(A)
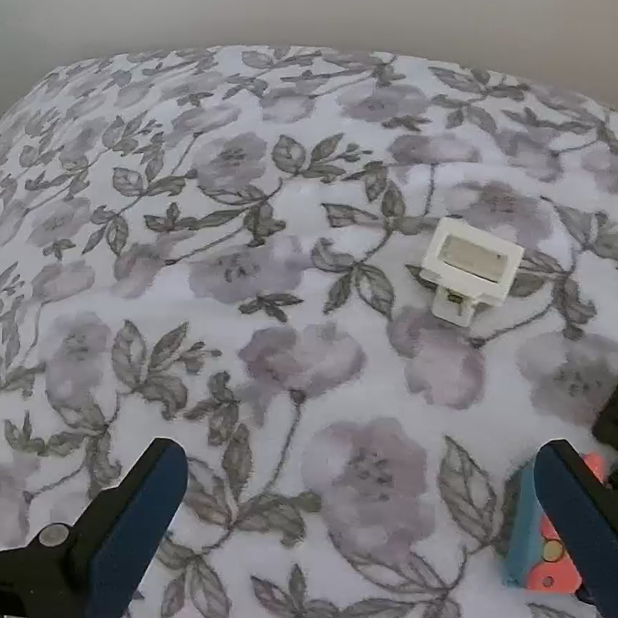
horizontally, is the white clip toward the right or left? right
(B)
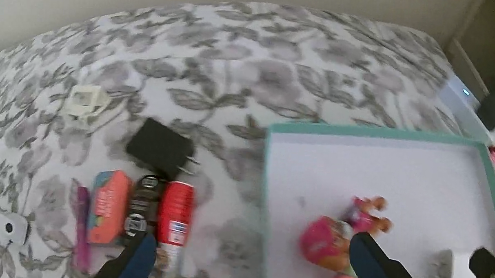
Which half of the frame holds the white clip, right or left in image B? left
